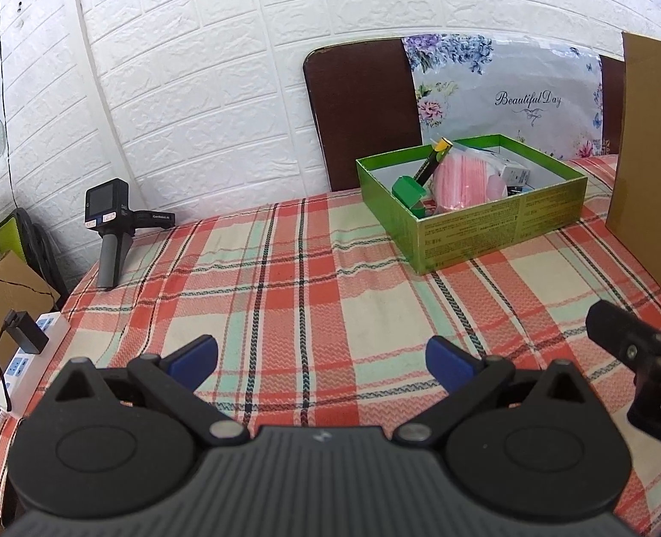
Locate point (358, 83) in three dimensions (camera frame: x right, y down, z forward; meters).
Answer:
(0.046, -0.290, 0.440)

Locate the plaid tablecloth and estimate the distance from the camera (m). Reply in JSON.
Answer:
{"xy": [312, 296], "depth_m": 0.339}

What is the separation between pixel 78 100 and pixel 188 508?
68.2cm

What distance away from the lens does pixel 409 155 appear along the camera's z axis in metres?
0.46

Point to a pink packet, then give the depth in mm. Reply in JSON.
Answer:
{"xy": [461, 185], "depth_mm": 327}

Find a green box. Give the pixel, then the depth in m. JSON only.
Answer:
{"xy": [500, 230], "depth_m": 0.317}

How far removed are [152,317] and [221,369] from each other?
0.15 m

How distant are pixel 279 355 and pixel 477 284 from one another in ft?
0.68

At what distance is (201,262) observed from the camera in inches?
16.72

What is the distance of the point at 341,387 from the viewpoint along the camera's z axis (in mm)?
245

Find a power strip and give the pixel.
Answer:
(25, 360)

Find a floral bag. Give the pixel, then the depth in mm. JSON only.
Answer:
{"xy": [508, 99], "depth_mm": 447}

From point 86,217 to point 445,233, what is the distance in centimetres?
53.9

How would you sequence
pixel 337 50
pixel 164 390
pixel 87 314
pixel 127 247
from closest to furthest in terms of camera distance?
pixel 164 390, pixel 87 314, pixel 337 50, pixel 127 247

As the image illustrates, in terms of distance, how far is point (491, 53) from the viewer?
15.75 inches

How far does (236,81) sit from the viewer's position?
43.8cm

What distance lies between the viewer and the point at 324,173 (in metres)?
0.55

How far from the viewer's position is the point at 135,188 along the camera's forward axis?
0.52 meters

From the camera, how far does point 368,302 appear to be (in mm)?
314

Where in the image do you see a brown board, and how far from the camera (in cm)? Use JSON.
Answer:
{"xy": [363, 116], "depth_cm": 47.3}

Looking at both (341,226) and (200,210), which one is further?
(200,210)

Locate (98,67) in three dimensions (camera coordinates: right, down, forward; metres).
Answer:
(-0.416, -0.364, 0.373)

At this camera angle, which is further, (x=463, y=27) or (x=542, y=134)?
(x=542, y=134)
